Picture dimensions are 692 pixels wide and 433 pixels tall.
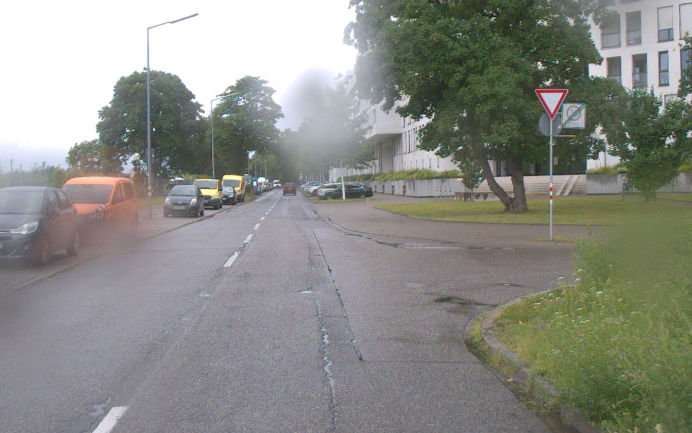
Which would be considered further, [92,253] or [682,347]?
[92,253]

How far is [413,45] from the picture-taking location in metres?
28.6

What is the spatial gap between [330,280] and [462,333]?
4427mm

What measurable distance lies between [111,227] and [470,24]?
15.3 m

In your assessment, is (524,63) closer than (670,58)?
Yes

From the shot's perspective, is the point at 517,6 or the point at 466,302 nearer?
the point at 466,302

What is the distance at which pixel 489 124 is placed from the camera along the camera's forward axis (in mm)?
30977

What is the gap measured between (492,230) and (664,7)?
39.4 metres

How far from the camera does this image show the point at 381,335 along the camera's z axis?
820 cm

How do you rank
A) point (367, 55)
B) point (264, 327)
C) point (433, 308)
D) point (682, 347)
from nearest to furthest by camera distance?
point (682, 347), point (264, 327), point (433, 308), point (367, 55)

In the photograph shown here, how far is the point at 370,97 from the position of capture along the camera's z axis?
30889 mm

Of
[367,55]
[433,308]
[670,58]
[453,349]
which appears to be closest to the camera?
[453,349]

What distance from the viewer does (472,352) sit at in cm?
743

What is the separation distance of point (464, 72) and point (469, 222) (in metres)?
5.56

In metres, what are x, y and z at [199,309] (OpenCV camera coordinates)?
(-1.82, 1.10, 9.73)

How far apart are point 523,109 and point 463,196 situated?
23042mm

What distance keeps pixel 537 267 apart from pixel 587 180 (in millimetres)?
45229

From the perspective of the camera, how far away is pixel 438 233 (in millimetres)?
23480

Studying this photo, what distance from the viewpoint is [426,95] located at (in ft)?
102

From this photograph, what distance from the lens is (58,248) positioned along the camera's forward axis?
16.2 m

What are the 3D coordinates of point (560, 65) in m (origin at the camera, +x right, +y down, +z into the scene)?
(8.12, -5.47, 29.96)

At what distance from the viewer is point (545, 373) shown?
20.3ft

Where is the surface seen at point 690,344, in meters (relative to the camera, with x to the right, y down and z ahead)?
(1.64, 0.58, 3.85)
